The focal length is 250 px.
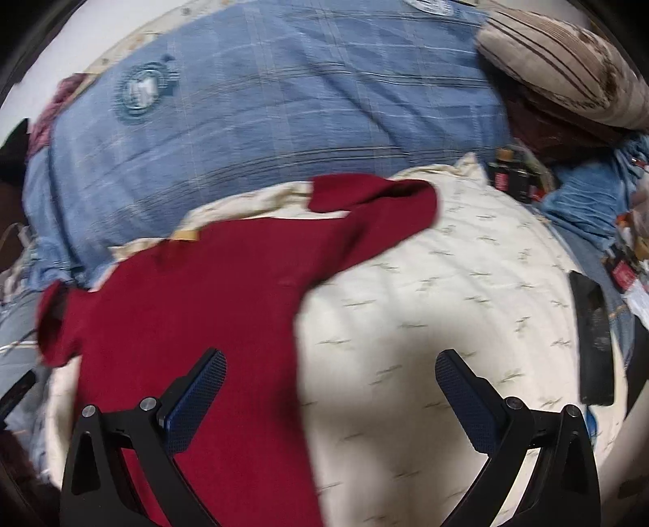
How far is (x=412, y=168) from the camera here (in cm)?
38.4

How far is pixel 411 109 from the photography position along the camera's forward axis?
1.091 ft

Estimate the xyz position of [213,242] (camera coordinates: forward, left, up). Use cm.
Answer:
(33.4, 16.7, 4.9)

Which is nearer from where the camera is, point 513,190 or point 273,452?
point 273,452

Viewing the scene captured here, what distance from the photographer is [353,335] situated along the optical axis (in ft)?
0.660

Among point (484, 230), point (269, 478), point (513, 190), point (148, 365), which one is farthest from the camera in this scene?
point (513, 190)

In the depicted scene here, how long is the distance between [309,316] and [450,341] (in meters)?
0.125

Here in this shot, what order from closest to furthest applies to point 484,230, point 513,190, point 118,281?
point 484,230 → point 118,281 → point 513,190

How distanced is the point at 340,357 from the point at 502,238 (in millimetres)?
234

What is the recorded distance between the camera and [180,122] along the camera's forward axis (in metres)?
0.312

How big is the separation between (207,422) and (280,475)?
0.232ft

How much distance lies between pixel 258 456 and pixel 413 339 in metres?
0.148

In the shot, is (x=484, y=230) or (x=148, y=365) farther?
(x=484, y=230)

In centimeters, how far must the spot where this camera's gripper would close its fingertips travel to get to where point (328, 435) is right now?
7.8

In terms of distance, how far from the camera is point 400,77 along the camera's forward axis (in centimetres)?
31.3

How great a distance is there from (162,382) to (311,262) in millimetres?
195

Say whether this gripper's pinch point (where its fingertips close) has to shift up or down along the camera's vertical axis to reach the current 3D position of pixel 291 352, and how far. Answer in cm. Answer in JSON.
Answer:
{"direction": "down", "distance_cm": 2.5}

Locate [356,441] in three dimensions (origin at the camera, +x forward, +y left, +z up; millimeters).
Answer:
(142, -19, -113)

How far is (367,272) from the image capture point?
0.251m

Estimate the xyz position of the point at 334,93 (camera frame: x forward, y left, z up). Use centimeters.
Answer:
(31.6, -1.0, 28.9)

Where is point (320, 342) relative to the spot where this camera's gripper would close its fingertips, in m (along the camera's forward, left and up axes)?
(0.074, 0.008, -0.019)

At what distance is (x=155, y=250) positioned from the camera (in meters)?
0.344

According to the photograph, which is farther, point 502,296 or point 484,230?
point 484,230

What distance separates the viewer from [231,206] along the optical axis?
374 millimetres

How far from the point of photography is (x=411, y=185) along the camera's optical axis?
30.4 centimetres

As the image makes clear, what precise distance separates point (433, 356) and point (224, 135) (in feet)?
1.369

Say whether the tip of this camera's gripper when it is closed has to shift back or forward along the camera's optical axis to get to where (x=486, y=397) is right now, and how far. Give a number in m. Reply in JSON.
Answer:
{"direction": "back", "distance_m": 0.063}
